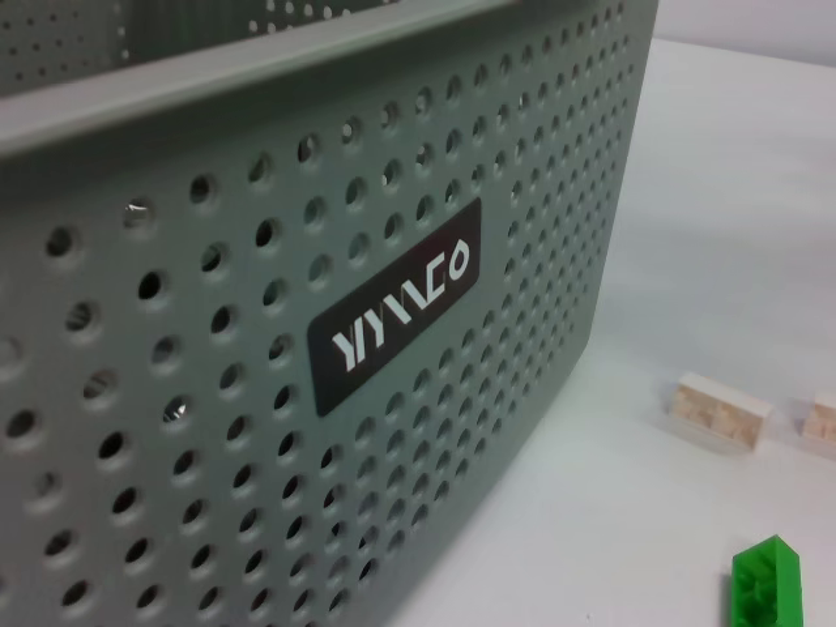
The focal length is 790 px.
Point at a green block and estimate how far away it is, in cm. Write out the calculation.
Position in the image: (764, 588)
Opposite edges: (733, 581), (800, 581)
Span in the image = 800 - 733 = 67 px
True span ≈ 1.7 cm
Distance = focal length * true span / span in the image = 790 * 1.7 / 67 = 20.0 cm
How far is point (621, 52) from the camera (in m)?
0.226
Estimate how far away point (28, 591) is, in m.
0.102
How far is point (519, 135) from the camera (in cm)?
17.7
